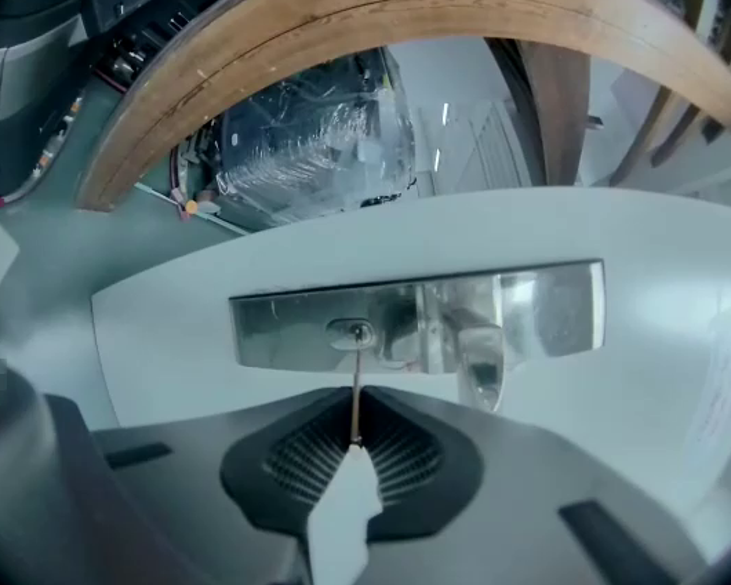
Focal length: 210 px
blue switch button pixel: can't see any blue switch button
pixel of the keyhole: (352, 334)
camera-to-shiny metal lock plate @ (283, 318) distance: 17 centimetres
